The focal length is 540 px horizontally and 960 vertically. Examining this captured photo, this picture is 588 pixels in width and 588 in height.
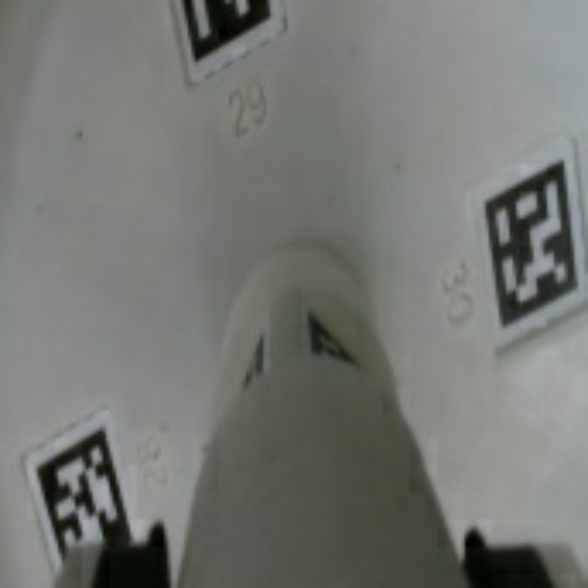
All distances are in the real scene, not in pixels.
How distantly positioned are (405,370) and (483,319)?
0.072 feet

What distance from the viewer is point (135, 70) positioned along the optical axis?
13.3 centimetres

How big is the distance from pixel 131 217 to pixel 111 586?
0.073 metres

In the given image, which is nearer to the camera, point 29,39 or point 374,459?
point 374,459

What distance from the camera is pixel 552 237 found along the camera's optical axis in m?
0.142

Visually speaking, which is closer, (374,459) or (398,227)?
(374,459)

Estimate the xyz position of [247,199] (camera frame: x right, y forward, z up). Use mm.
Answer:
(-12, 139, 14)

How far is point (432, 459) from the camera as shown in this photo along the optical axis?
0.492 feet

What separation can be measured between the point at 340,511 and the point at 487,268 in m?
0.091

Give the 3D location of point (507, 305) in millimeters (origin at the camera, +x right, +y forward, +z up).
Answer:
(56, 144, -2)

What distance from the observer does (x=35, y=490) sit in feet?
0.487

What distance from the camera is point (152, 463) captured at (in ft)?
0.487

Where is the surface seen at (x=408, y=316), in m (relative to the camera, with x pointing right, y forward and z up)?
(0.030, 0.144, -0.003)

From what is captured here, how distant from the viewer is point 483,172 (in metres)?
0.139

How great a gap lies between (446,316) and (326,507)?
0.284ft

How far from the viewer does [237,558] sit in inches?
2.54

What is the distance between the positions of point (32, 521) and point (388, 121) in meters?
0.115

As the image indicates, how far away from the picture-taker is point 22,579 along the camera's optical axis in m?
0.152

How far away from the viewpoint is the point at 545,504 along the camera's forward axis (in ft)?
0.500

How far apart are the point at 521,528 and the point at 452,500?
0.020m
